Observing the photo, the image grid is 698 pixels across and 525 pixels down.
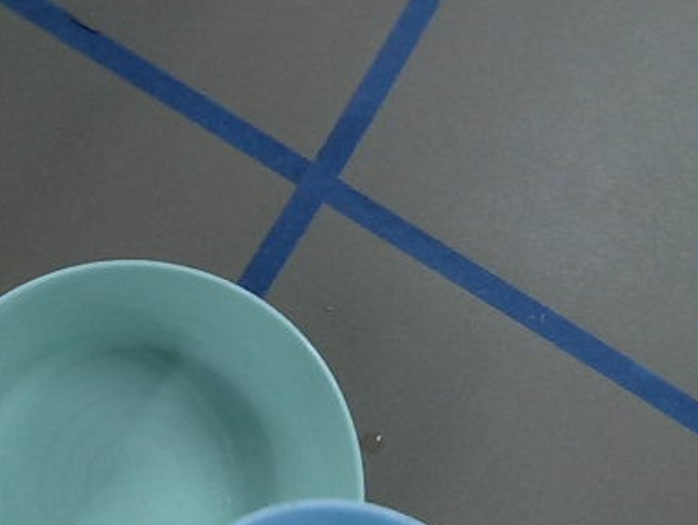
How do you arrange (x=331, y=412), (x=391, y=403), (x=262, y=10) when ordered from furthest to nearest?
1. (x=262, y=10)
2. (x=391, y=403)
3. (x=331, y=412)

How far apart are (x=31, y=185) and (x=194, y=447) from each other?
0.323 ft

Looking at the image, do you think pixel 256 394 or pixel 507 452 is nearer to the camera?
pixel 256 394

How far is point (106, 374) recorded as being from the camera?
24.5 cm

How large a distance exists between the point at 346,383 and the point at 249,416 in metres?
0.035

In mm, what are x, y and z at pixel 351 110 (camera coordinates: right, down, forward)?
(1, -51, 293)

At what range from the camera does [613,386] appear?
28.9 cm

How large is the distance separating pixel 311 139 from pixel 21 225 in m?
0.099

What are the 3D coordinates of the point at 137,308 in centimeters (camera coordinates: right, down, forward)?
(-6.0, 1.3, 23.7)

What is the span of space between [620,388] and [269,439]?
4.76 inches

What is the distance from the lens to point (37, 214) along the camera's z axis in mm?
261

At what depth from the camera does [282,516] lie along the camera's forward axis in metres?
0.129

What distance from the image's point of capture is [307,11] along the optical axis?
0.299 meters

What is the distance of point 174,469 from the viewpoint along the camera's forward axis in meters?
0.245

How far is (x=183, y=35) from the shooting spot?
28.7 cm

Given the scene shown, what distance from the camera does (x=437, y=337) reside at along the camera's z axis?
280mm

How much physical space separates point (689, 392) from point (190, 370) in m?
0.168

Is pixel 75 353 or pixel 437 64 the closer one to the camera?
pixel 75 353

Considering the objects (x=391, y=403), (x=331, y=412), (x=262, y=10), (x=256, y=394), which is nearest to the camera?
(x=331, y=412)

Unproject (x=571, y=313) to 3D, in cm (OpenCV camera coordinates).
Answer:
(7.4, 1.8, 29.2)

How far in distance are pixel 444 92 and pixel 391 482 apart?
135 millimetres

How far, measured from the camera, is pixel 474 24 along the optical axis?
31.2 centimetres

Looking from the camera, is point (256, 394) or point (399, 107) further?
point (399, 107)
